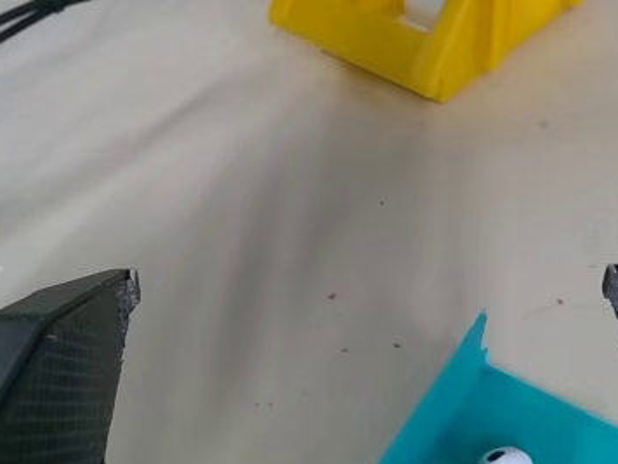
> Distance of the point at <592, 129> from the lens?
It's about 36.3 centimetres away.
> In this picture, how far from the camera is the point at <490, 197>?
It's roughly 33.5 centimetres from the lens.
> How far away does the point at <322, 341> sit from the point where this was shot?
Approximately 28.7 centimetres.
> Which is closer to the camera if you compare the point at <528, 195> and the point at <485, 77>?
Closer: the point at <528, 195>
> I'd like the distance from the camera to the point at <341, 165>.
Close to 36.3 centimetres.
